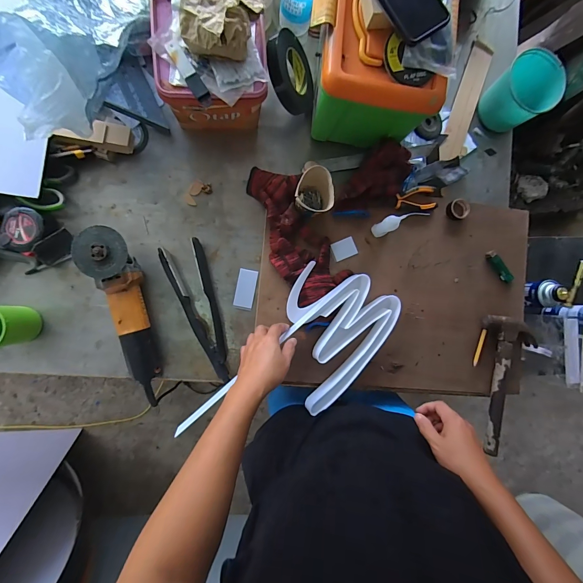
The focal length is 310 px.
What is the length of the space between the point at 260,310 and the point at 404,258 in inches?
12.84

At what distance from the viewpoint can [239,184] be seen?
0.646 m

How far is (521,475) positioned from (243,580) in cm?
192.5

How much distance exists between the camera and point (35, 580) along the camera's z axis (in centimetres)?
87.7

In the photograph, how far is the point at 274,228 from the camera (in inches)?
24.64

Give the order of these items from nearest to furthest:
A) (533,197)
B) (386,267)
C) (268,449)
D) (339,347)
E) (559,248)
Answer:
(268,449) → (339,347) → (386,267) → (559,248) → (533,197)

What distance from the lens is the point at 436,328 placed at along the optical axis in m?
0.671

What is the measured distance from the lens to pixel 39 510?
0.955 m

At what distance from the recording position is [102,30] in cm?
46.7

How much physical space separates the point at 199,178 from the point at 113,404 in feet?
3.542

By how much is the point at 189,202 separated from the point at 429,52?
0.492 m

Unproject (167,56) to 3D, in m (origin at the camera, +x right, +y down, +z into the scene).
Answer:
(-0.207, -0.393, 0.522)

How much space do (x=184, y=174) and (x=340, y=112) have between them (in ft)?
1.074

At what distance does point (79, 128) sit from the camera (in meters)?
0.493

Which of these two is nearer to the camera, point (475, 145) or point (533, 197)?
point (475, 145)

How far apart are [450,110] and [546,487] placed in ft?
6.123

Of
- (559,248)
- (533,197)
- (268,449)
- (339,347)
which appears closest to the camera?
(268,449)

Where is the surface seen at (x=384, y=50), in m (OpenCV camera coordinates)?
(0.147, -0.380, 0.492)

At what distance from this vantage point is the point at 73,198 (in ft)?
1.977

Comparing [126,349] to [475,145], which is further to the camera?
[475,145]

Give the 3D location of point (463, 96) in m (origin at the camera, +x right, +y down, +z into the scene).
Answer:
(0.395, -0.448, 0.715)

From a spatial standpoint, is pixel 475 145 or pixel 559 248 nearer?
pixel 475 145

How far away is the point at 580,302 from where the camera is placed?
2.267 feet
